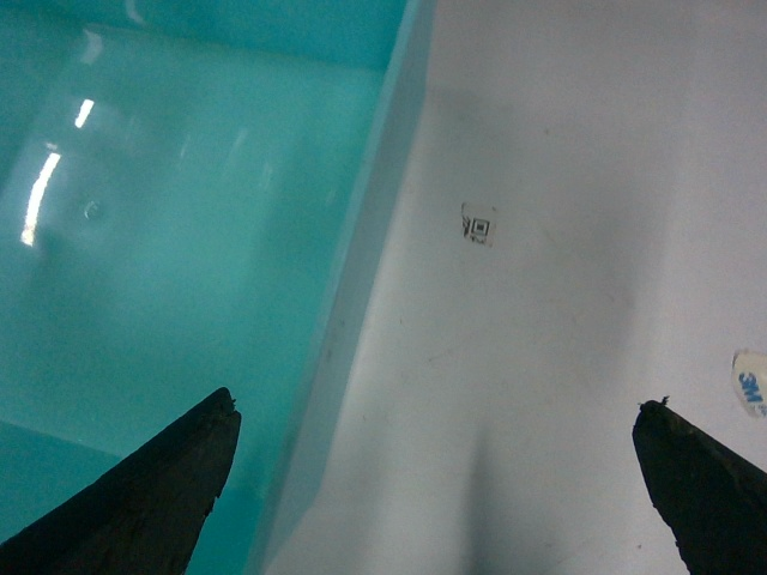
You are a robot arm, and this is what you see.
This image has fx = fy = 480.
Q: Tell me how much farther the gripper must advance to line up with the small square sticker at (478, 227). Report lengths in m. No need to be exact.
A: It's 0.14 meters.
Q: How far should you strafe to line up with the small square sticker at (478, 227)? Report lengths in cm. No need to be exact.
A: 3 centimeters to the right, roughly.
